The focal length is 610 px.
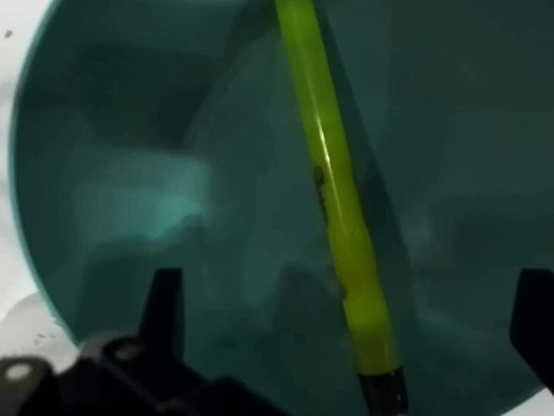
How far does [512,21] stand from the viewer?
0.19m

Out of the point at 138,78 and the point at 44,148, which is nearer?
the point at 44,148

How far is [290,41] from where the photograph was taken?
19.4 cm

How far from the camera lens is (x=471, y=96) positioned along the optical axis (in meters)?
0.21

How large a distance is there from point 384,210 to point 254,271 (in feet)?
0.18

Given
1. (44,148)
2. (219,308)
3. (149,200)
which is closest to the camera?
(44,148)

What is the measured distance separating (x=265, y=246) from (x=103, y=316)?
0.07 meters

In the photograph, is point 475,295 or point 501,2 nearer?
point 501,2

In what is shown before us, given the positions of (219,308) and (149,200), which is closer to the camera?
(149,200)

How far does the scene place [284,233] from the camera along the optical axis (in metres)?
0.24

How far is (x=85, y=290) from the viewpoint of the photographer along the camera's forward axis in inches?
7.09

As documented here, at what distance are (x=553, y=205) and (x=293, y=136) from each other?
0.09 meters

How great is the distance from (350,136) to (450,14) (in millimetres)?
52

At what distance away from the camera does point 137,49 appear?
0.18 meters

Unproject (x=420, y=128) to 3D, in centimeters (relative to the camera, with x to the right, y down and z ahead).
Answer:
(5.1, -2.8, 22.4)

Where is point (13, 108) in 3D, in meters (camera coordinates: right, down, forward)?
(-0.064, -0.024, 0.146)

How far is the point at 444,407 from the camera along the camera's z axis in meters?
0.21

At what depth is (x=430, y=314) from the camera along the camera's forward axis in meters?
0.23

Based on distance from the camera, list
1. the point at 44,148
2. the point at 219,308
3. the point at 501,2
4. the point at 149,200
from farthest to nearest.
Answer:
the point at 219,308, the point at 149,200, the point at 501,2, the point at 44,148

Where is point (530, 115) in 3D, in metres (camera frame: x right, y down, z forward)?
(0.081, -0.030, 0.204)

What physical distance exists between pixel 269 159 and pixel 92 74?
0.08 meters

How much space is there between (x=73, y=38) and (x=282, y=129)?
0.09 meters

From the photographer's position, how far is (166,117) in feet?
0.68
